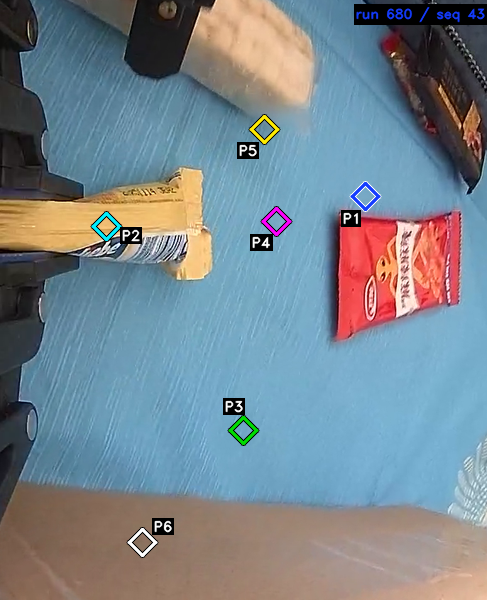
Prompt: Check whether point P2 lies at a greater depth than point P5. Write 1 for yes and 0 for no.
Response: 0

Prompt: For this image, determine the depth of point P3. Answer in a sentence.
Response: The camera is separated from point P3 by 9.4 in.

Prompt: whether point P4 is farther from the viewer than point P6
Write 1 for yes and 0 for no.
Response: 1

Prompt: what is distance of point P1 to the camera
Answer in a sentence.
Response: Along the camera's viewing axis, point P1 is 11.3 in out.

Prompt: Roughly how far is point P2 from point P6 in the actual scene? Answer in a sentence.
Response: Point P6 lies at a distance from point P2 of about 3.8 in.

